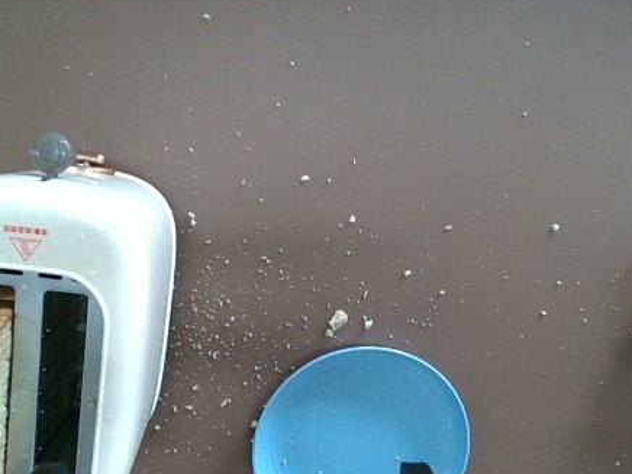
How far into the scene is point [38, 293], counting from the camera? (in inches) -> 12.1
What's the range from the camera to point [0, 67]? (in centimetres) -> 43.1
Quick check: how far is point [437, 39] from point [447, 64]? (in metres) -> 0.022
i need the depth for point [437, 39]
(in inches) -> 19.0
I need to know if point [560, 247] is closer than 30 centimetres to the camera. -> nope
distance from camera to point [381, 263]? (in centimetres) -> 50.2
